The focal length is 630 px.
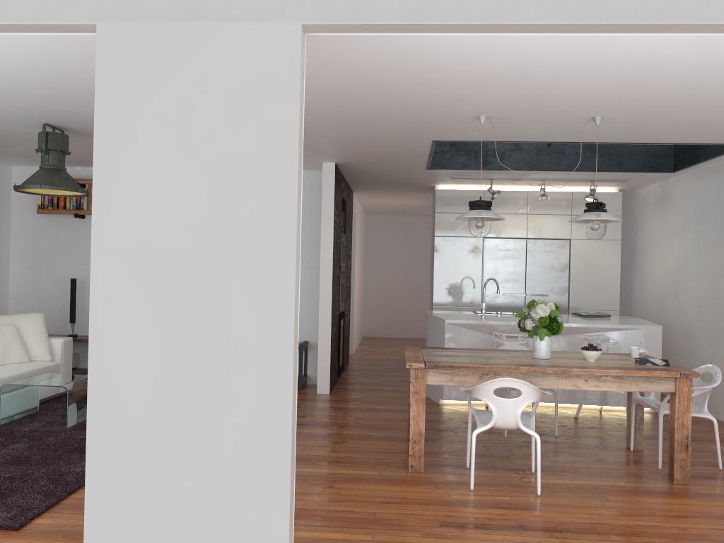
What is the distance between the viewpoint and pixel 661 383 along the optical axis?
412 centimetres

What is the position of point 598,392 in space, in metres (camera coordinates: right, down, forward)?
(2.36, 1.20, 6.26)

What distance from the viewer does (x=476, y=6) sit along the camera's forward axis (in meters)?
2.40

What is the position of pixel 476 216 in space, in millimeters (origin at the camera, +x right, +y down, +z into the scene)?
(811, -389, 4453)

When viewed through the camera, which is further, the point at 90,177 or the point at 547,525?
the point at 90,177

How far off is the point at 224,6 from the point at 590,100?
2665 millimetres

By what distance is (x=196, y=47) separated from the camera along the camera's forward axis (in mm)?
2372

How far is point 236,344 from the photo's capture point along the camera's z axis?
2.36m

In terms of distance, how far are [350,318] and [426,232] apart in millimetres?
3521

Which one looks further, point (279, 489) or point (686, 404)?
point (686, 404)

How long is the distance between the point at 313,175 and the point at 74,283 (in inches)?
120

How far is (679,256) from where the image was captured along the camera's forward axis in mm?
6949

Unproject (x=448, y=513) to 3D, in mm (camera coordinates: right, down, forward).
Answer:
(482, 1347, 3489)

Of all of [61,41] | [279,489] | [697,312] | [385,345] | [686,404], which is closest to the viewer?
[279,489]

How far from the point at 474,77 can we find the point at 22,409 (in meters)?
4.56

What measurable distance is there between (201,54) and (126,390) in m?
1.31

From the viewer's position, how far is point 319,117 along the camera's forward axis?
15.8ft

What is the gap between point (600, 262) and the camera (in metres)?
8.10

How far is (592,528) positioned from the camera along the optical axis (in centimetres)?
333

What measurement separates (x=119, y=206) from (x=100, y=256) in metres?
0.20

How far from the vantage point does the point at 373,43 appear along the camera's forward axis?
3.22m

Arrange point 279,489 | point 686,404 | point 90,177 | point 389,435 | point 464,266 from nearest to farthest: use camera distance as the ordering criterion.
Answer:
point 279,489
point 686,404
point 389,435
point 90,177
point 464,266

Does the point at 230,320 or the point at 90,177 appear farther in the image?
the point at 90,177
